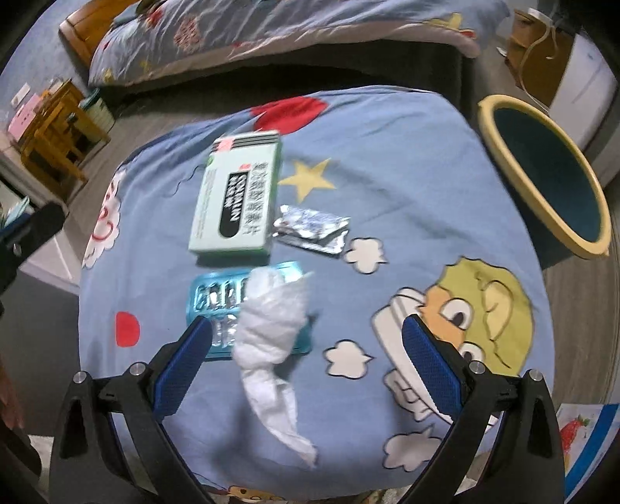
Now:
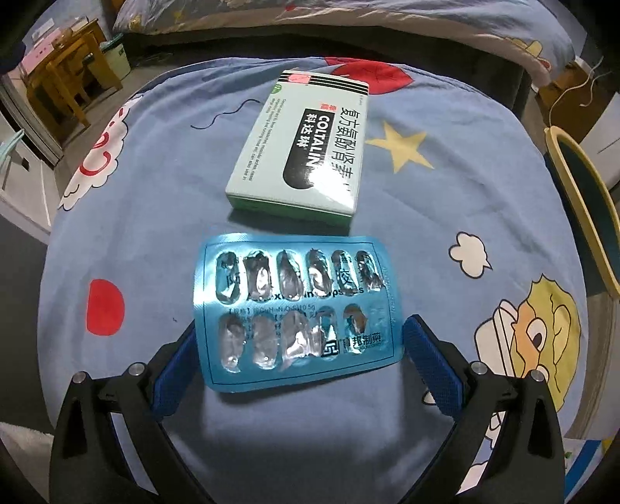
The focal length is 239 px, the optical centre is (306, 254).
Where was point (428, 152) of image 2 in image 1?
[332, 175]
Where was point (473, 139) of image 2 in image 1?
[382, 145]
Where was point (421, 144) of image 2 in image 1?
[325, 169]
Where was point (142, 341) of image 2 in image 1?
[151, 345]
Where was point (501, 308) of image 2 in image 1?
[400, 295]
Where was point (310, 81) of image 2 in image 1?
[232, 146]
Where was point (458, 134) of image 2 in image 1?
[366, 146]
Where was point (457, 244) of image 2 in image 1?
[352, 249]
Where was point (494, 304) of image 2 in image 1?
[391, 293]
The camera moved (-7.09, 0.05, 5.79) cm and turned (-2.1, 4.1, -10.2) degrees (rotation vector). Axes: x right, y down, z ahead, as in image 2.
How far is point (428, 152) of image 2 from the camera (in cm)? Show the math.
Same point in image 1: (332, 175)
Lens distortion: too large to triangulate
Depth ≈ 15.0 cm
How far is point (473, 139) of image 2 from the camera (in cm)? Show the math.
Same point in image 1: (382, 145)
Lens distortion: too large to triangulate
Depth ≈ 15.8 cm
